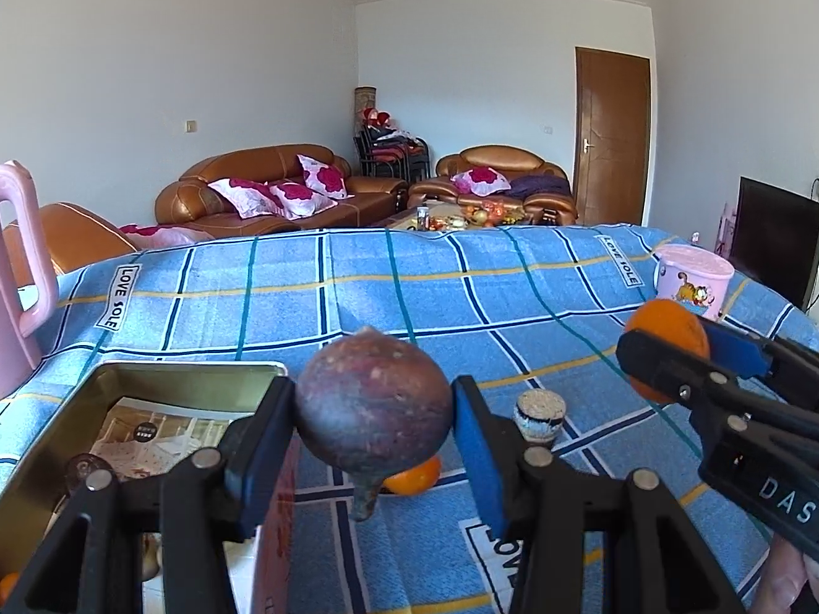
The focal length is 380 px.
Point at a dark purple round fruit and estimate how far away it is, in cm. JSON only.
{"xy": [374, 402], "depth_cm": 9.6}
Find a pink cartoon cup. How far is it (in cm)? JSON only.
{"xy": [693, 277], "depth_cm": 28.3}
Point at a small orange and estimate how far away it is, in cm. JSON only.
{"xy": [415, 481], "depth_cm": 17.3}
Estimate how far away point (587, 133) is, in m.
3.40
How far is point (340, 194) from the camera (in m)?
3.02
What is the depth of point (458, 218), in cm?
201.6
